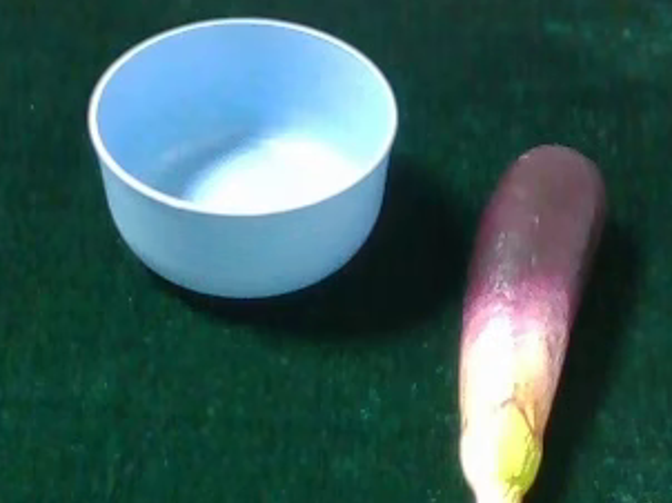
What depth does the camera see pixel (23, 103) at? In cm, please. Approx. 59.5 cm.
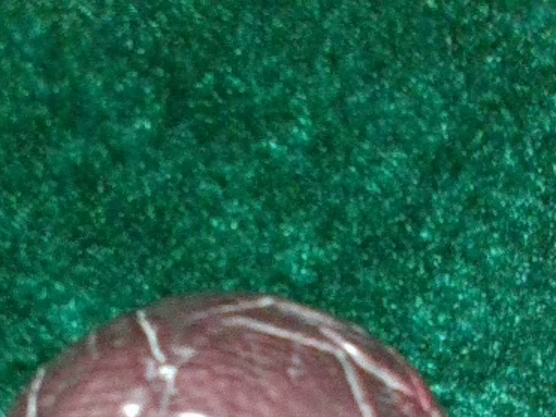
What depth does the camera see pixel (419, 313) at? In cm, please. Approx. 13.8 cm.
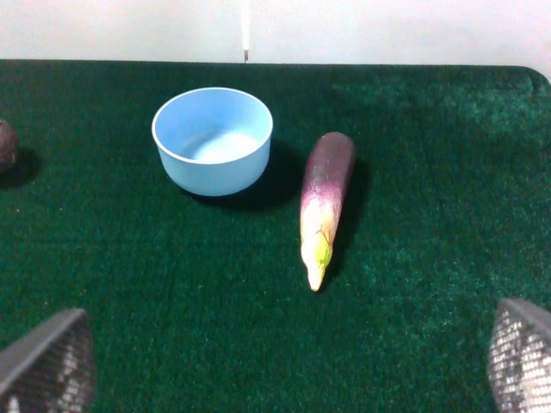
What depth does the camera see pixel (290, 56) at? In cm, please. Approx. 68.5 cm.
